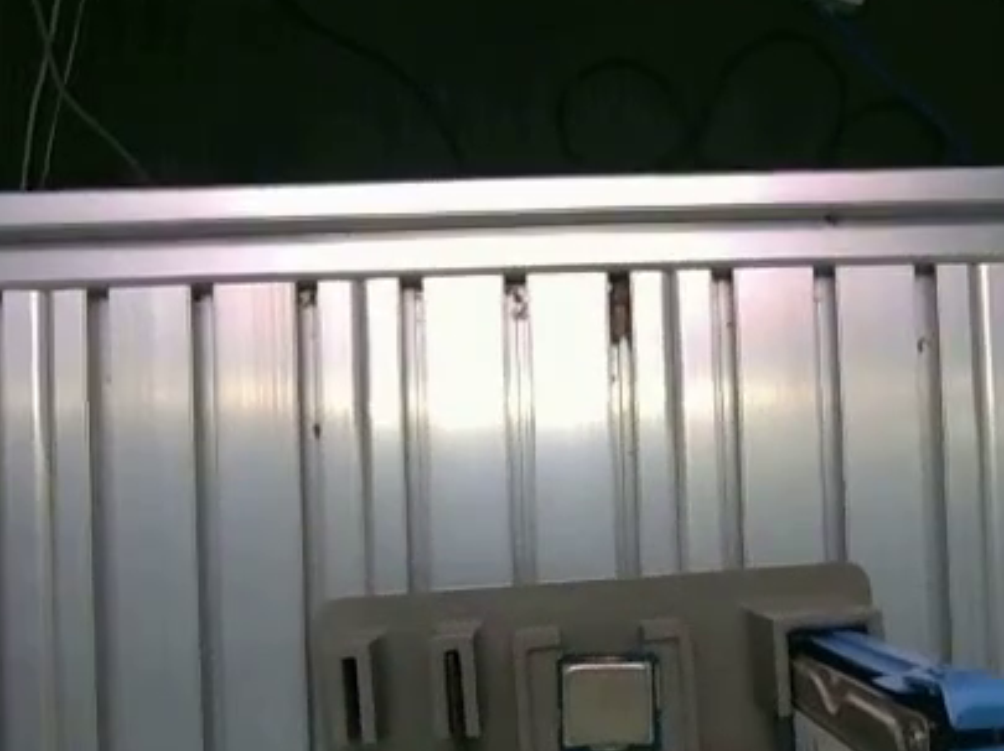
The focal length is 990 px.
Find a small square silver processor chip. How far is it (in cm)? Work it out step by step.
Location: (606, 690)
Endpoints: (561, 705), (655, 705)
Size in pixels = 655 - 561 = 94 px
True size: about 3.4 cm
Distance = focal length * true size / size in pixels = 990 * 3.4 / 94 = 35.8 cm
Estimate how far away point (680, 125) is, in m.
1.215
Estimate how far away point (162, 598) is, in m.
0.370
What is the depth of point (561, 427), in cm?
37.6
